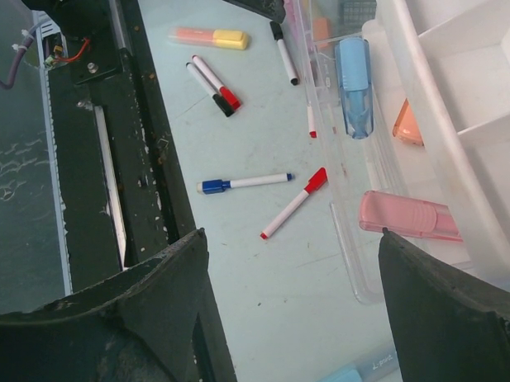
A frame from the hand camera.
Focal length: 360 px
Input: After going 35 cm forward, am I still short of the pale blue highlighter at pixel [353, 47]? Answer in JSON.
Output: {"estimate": false}
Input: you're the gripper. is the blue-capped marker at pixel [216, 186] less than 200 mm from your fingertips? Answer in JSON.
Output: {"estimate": false}
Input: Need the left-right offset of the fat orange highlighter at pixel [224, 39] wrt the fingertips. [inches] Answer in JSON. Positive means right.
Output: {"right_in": -3.7}
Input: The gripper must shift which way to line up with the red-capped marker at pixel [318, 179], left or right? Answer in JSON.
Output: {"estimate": "right"}
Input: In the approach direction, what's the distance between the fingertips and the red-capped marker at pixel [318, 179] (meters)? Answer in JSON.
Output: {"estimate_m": 0.188}
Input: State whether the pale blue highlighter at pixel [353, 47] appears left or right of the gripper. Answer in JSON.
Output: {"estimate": "right"}
